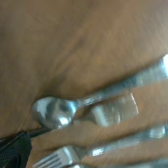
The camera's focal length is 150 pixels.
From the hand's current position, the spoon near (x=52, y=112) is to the left.
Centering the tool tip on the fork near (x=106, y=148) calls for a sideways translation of 0.8 cm right.
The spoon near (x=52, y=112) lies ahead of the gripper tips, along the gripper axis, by 9.3 cm.
